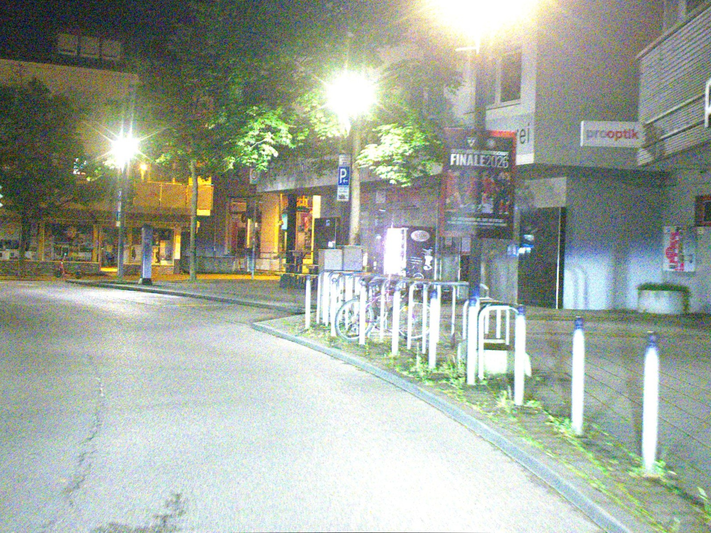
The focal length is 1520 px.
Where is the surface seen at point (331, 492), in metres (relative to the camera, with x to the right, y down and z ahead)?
(-0.15, 1.44, 9.81)

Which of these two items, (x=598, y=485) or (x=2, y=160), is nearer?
(x=598, y=485)

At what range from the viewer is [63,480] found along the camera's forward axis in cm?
999

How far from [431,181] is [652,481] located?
30.9m

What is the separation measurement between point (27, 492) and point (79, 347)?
12.6 metres

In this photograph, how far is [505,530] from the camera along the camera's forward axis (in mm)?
8513

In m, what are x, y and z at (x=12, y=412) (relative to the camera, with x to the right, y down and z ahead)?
(-3.11, 1.31, 13.78)

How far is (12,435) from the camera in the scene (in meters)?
12.2

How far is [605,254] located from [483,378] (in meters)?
19.8

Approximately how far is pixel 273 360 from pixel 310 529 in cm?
1167

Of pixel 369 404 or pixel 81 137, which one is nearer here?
pixel 369 404

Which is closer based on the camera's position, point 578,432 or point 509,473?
point 509,473

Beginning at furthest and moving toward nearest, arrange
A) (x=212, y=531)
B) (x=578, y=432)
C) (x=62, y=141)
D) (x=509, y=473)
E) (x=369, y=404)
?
(x=62, y=141), (x=369, y=404), (x=578, y=432), (x=509, y=473), (x=212, y=531)

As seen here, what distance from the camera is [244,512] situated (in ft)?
29.2

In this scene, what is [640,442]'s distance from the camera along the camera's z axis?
11416 millimetres

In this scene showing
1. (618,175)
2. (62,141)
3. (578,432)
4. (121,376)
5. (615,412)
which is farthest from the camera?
(62,141)

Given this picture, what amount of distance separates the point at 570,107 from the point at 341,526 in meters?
26.5

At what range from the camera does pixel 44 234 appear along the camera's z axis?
74.4 m

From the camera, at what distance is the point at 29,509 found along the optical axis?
8.95 metres

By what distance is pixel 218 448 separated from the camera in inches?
457

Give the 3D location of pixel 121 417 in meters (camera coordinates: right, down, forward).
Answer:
(-2.08, 1.33, 13.53)

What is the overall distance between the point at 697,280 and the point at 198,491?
2645 centimetres

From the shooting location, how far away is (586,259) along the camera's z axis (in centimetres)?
3467
